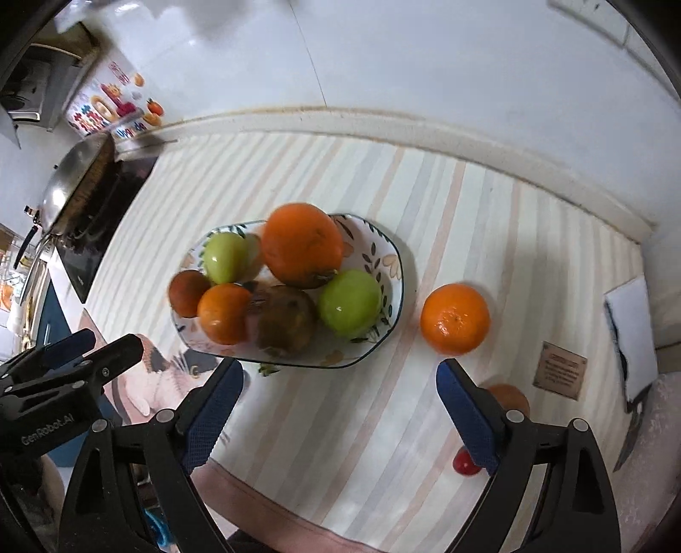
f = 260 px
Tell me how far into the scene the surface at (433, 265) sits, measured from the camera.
about 26.0 cm
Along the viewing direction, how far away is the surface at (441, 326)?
about 20.1 cm
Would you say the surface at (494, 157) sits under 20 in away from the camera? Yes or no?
yes
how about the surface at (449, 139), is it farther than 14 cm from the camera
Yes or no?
yes
